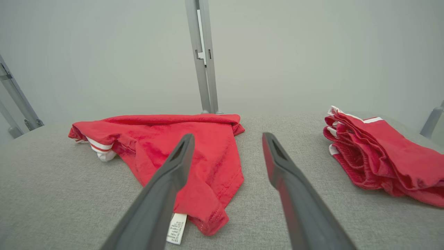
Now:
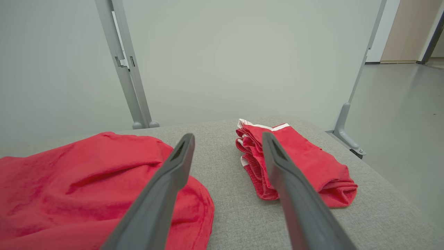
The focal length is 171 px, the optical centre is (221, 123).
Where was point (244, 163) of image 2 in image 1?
[333, 151]
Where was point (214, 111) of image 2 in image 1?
[279, 105]
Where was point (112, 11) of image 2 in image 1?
[197, 10]
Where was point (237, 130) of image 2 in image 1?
[327, 118]
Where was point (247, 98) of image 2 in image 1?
[317, 94]
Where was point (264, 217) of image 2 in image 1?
[363, 205]
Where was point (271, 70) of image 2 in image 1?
[349, 64]
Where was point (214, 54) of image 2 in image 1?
[288, 47]
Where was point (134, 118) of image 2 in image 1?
[203, 106]
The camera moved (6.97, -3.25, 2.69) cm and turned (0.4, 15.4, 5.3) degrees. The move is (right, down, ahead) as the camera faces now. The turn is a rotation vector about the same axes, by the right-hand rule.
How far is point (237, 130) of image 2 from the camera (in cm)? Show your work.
Match in image 1: (327, 118)
Lens distortion: small
Without the rotation = (327, 118) rotated by (-0.4, -15.4, -5.3) degrees = (271, 113)
Shift in x = 271 - 237 = 34 px
Pixels from centre = 271 - 221 = 50 px
Depth = (focal length * move right - pixels from centre * move ahead) / shift = (171 * 6.97 - 50 * 2.69) / 34 = (1191.87 - 134.5) / 34 = 1057.37 / 34 = 31.1 cm
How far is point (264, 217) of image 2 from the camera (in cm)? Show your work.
Match in image 1: (363, 205)
Lens distortion: too large to triangulate
Estimated depth: about 22.0 cm
